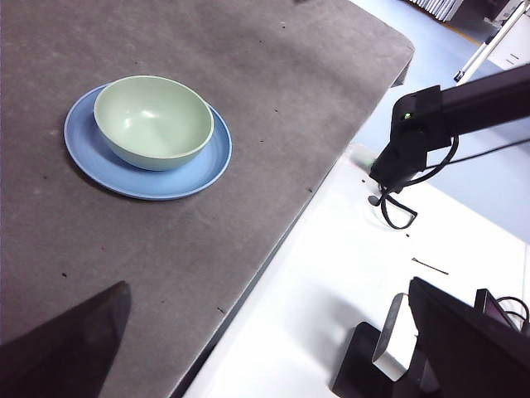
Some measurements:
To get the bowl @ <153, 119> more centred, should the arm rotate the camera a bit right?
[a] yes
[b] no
[b]
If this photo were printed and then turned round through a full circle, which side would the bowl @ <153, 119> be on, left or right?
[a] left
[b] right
[a]
